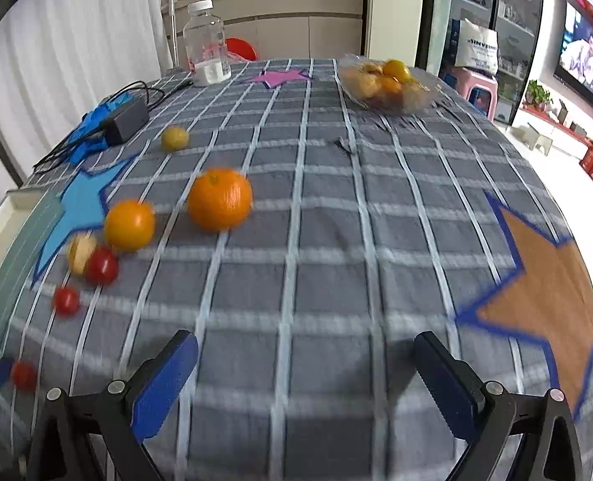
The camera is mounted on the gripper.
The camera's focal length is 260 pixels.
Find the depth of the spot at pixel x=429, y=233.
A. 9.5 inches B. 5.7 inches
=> B.
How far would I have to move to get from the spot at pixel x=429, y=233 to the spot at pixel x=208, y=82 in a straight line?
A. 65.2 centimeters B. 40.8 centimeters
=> B.
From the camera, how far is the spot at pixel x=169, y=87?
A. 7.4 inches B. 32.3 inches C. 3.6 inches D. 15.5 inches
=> D.
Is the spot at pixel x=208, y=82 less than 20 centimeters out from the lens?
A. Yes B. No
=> B.
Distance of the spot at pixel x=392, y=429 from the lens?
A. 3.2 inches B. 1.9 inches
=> A.
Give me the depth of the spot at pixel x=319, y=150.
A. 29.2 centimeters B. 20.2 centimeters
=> B.
